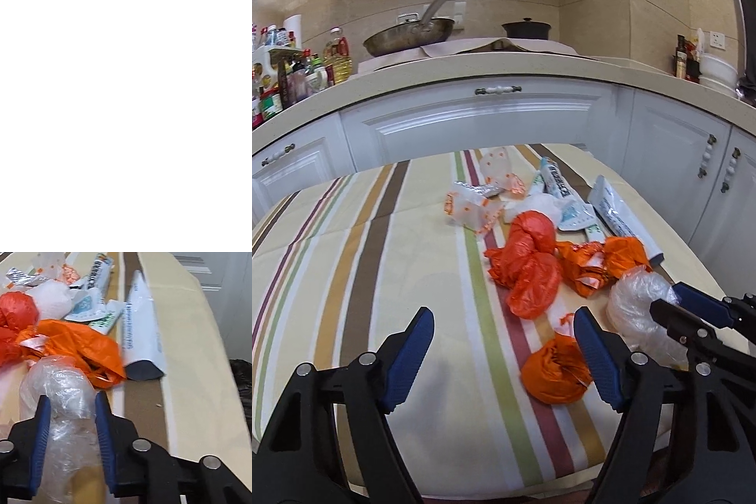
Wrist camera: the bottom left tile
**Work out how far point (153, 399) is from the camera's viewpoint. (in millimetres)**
169

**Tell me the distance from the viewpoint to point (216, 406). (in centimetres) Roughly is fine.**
17

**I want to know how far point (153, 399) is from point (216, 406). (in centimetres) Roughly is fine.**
5

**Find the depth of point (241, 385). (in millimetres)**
561

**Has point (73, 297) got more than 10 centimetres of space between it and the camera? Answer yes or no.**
Yes

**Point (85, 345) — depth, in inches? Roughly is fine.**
6

